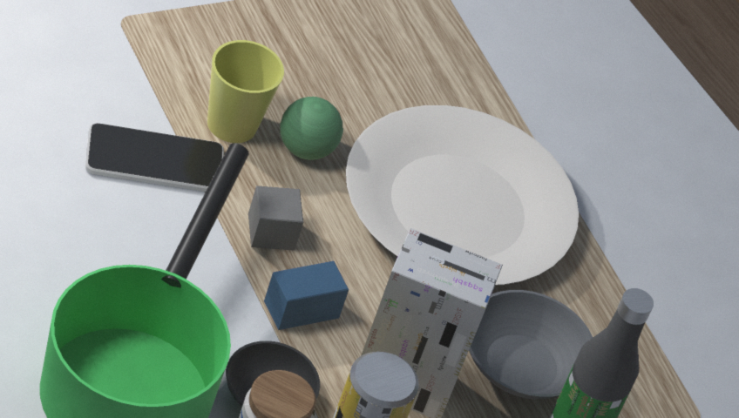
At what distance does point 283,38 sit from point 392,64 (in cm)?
12.4

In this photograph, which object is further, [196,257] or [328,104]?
[328,104]

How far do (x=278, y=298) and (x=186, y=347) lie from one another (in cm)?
10.9

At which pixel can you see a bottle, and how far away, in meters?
(606, 364), 2.529 meters

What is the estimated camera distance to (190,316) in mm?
2587

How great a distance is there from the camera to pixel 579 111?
117.61 inches

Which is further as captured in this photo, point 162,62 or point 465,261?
point 162,62

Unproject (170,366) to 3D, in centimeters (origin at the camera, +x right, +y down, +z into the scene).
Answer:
(-19.3, 15.3, 260.8)

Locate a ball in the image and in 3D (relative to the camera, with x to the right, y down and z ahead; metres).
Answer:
[311, 128], at (-0.060, -0.084, 2.792)

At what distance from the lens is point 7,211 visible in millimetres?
2698

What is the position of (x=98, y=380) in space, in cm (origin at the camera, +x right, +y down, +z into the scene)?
(-26.0, 16.4, 257.6)

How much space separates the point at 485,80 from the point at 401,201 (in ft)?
0.75

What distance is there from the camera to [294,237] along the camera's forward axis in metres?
2.73

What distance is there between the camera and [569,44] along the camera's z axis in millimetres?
3057

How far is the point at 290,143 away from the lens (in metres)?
2.81

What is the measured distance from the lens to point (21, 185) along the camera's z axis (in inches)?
107.26

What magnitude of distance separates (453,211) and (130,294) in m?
0.41

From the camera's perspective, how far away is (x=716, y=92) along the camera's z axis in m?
4.34

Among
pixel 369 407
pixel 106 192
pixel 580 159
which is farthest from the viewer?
pixel 580 159
